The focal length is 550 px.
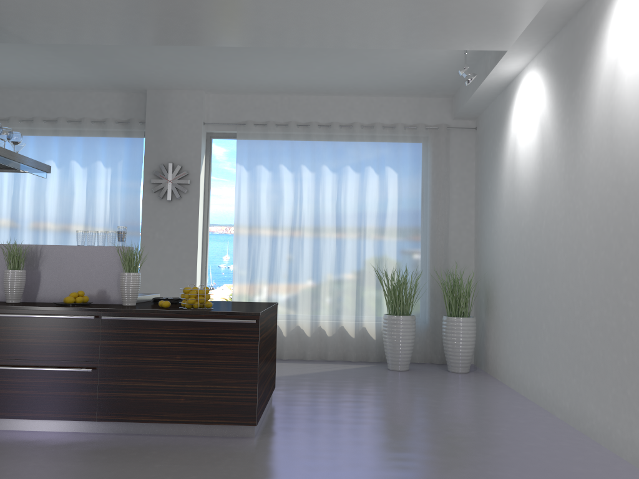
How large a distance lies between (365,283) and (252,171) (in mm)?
2082

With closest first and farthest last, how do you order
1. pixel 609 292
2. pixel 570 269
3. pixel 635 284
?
pixel 635 284, pixel 609 292, pixel 570 269

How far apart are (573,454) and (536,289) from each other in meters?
1.76

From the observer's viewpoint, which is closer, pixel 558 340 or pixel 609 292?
pixel 609 292

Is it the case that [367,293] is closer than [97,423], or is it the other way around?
[97,423]

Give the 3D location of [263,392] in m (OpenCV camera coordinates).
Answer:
(-0.41, 1.13, 4.08)

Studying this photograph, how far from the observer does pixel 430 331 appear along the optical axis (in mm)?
7158

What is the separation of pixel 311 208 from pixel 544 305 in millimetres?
3300

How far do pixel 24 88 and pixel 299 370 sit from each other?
5.21 m

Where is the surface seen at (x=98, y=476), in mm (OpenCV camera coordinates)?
(-1201, 1286, 3005)

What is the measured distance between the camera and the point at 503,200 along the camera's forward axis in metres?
6.07

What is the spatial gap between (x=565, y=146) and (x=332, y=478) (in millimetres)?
3161

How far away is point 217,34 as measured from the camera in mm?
4859

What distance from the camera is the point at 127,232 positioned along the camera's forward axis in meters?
7.25

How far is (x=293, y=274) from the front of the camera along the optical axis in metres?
7.20

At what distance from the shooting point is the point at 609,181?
3747mm

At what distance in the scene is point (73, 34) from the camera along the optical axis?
16.2 feet

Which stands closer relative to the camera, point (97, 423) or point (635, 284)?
point (635, 284)

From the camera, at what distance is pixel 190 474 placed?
3055mm

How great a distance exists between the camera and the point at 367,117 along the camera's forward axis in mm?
7381

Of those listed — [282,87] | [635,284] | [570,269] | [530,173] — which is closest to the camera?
[635,284]

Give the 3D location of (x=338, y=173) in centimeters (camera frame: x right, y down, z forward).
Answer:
(25, -87, 724)

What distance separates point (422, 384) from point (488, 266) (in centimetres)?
173
